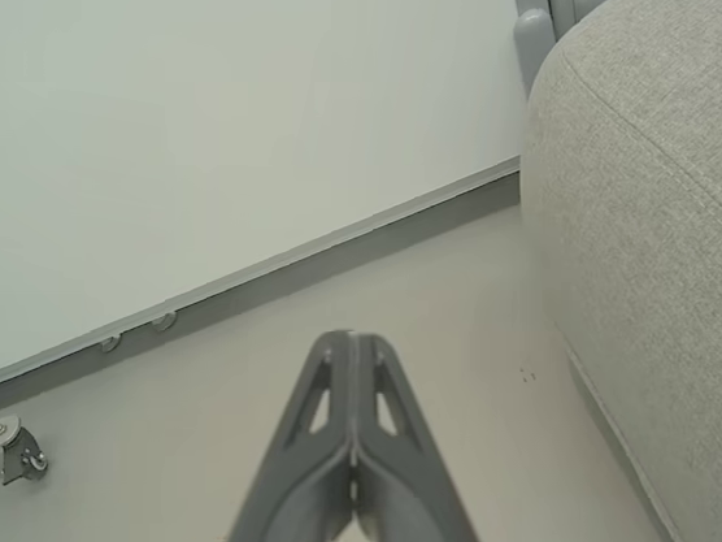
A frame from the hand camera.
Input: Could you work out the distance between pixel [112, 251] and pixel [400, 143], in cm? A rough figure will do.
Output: About 36 cm, straight-line.
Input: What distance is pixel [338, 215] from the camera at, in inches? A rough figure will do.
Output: Approximately 30 in.
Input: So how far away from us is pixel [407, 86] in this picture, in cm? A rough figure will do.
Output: The depth is 68 cm.
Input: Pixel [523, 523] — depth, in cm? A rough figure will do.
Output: Roughly 52 cm.
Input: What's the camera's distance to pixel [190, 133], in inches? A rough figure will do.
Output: 26 in, roughly.
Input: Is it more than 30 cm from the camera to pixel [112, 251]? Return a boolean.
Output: true
